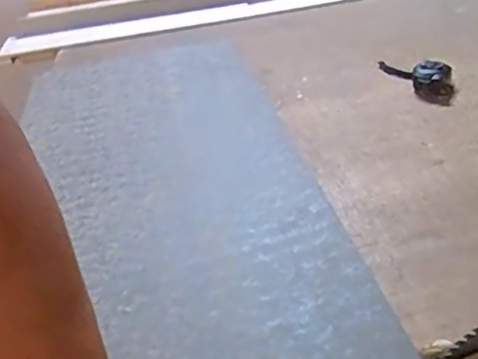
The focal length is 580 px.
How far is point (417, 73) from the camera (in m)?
0.921
